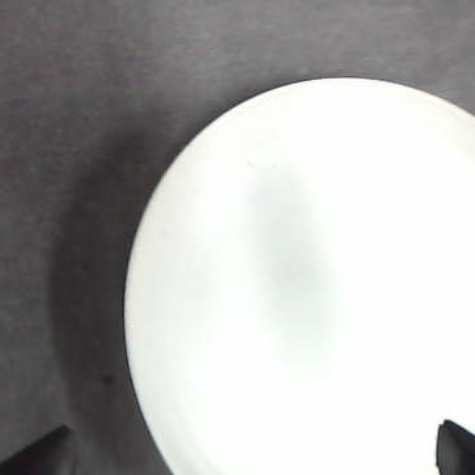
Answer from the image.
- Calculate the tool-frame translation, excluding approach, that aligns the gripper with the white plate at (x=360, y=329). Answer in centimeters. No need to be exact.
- The gripper should go 4 cm to the right and 3 cm down.
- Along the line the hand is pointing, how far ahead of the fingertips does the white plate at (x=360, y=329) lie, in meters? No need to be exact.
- Approximately 0.14 m.
